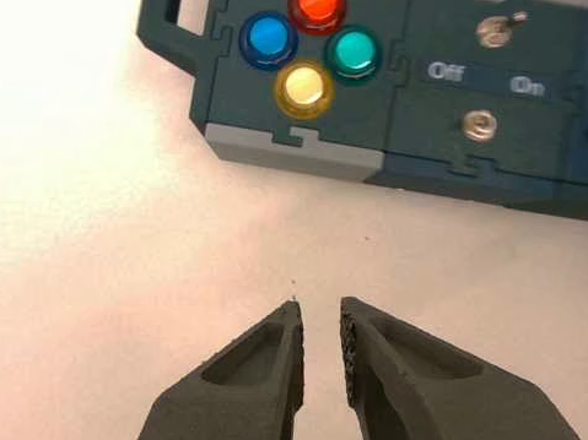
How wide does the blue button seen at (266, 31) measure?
0.031 m
